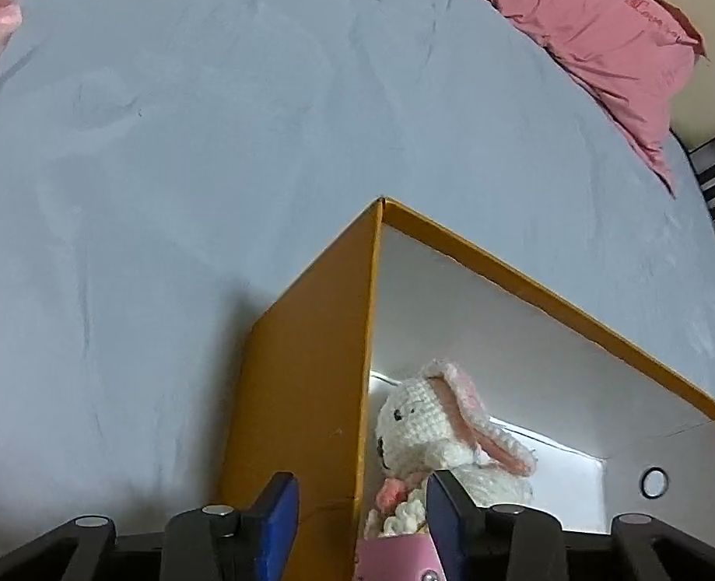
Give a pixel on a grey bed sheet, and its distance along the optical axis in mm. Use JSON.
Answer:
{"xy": [169, 140], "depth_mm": 320}

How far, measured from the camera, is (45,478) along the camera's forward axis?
7.89 inches

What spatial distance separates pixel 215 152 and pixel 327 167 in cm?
8.6

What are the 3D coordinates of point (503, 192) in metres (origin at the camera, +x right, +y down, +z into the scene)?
(0.136, -0.093, 0.530)

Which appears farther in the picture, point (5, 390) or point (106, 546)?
point (5, 390)

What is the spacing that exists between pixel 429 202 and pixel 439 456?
0.25 metres

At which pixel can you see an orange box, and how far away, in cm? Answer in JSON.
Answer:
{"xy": [294, 412], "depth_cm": 20.8}

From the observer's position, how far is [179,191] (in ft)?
1.01

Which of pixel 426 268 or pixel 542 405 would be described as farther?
pixel 542 405

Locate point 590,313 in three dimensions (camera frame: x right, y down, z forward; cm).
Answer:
(22.5, 1.9, 53.2)

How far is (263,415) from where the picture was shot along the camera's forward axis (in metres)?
0.23

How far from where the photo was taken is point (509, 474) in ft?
0.81

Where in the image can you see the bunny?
[442, 428]

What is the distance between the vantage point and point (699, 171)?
4.160 feet

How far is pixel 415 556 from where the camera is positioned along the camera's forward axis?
0.657ft

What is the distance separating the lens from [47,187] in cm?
25.9

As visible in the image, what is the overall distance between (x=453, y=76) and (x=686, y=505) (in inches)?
18.45

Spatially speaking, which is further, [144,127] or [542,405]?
[542,405]

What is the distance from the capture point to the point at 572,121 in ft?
2.50

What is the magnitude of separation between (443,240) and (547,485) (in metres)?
0.23
